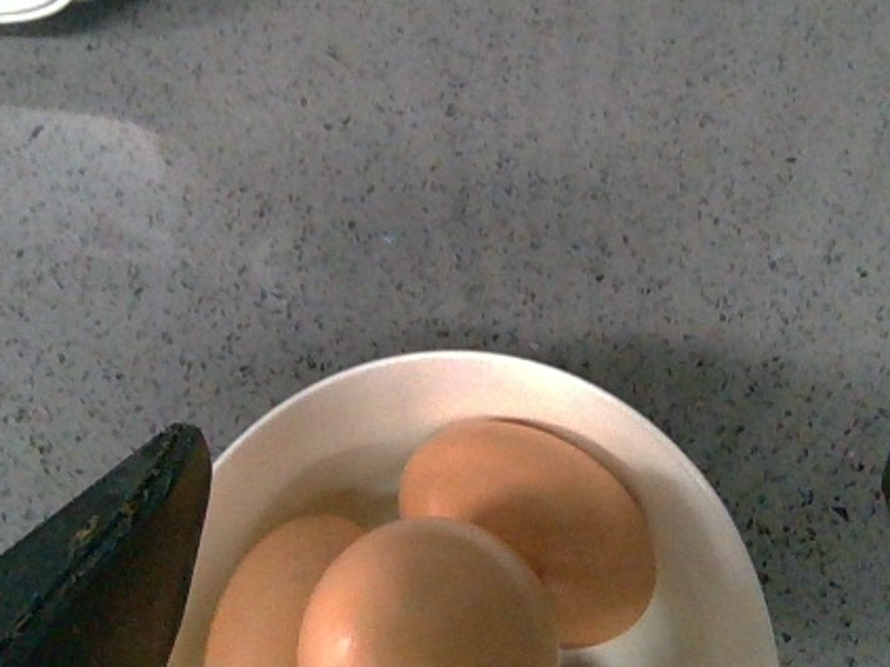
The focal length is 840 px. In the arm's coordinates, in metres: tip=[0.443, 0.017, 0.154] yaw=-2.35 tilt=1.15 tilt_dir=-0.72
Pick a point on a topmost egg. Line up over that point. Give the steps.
Topmost egg: pixel (423, 640)
Spot straight below the gripper: (538, 555)
Gap right in the picture ~ -0.017 m
Gap up in the picture ~ -0.015 m
Picture right, in the arm's axes = (cos(yaw), sin(yaw)) = (cos(-2.35), sin(-2.35)) = (-0.703, -0.711)
Picture up, in the arm's axes = (-sin(yaw), cos(yaw)) = (0.711, -0.703)
Move = gap right * picture right + gap up * picture up = -0.017 * (-0.703, -0.711) + (-0.015) * (0.711, -0.703) = (0.001, 0.023) m
Target = tip + move = (0.443, 0.017) + (0.001, 0.023) = (0.444, 0.040) m
Length of the move = sqrt(0.001**2 + 0.023**2) = 0.023 m
Lined up before moving (within 0.02 m)? 0.023 >= 0.02, so no
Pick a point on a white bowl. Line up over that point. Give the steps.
White bowl: pixel (714, 546)
Spot straight below the gripper: (538, 555)
Gap right in the picture ~ 0.033 m
Gap up in the picture ~ 0.008 m
Picture right, in the arm's axes = (cos(yaw), sin(yaw)) = (cos(-2.35), sin(-2.35)) = (-0.703, -0.711)
Picture up, in the arm's axes = (-sin(yaw), cos(yaw)) = (0.711, -0.703)
Move = gap right * picture right + gap up * picture up = 0.033 * (-0.703, -0.711) + 0.008 * (0.711, -0.703) = (-0.018, -0.029) m
Target = tip + move = (0.443, 0.017) + (-0.018, -0.029) = (0.425, -0.012) m
Length of the move = sqrt((-0.018)**2 + (-0.029)**2) = 0.034 m
Lined up before moving (within 0.02 m)? 0.034 >= 0.02, so no
